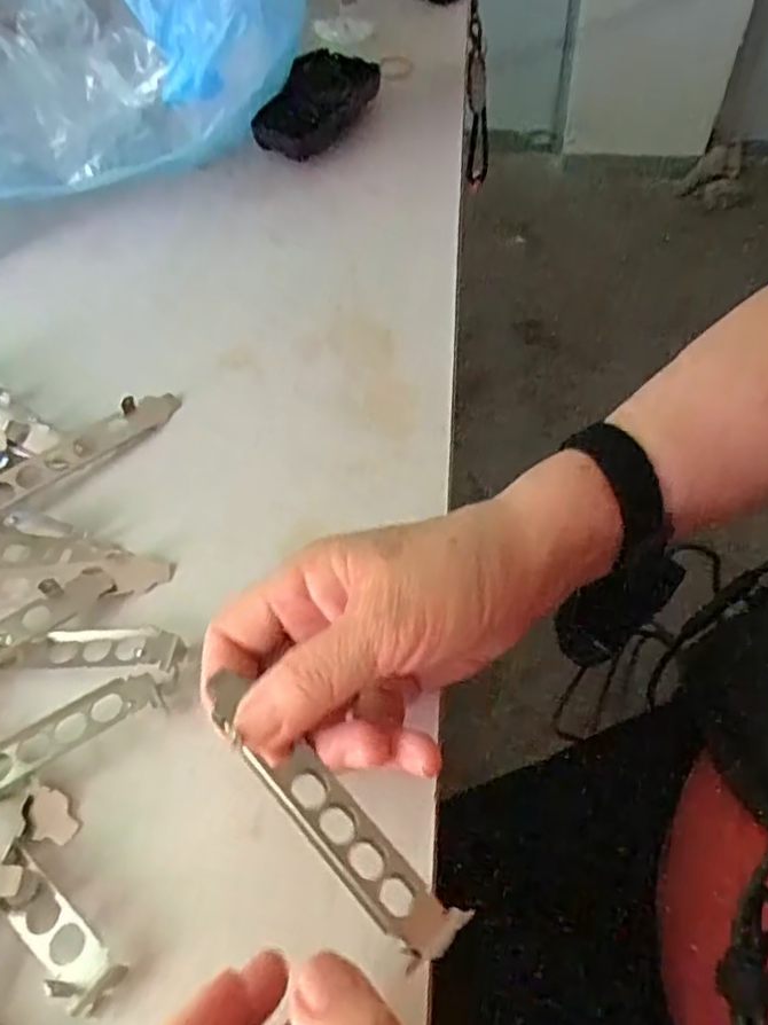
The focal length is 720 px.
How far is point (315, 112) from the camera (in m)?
0.517
